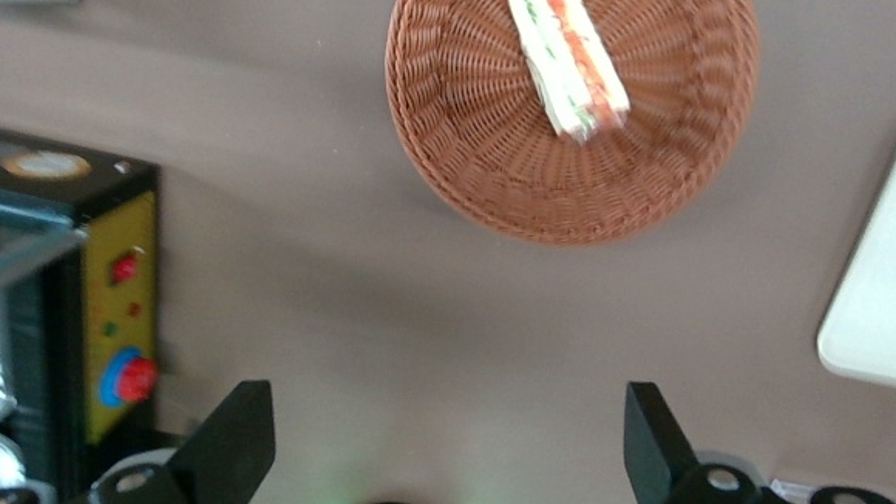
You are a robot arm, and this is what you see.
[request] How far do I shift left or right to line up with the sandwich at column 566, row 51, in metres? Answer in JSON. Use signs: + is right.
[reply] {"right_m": 0.062}
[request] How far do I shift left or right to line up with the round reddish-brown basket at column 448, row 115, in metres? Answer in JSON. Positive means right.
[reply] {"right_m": -0.030}
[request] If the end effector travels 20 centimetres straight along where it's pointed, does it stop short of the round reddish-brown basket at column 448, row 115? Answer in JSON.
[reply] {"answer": true}
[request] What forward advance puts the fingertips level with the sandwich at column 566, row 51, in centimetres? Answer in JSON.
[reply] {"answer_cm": 29.0}
